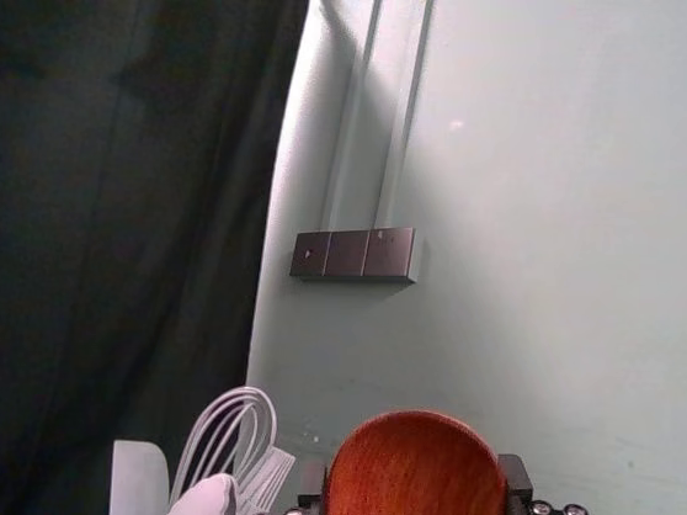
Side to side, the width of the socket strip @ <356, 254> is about 9 cm.
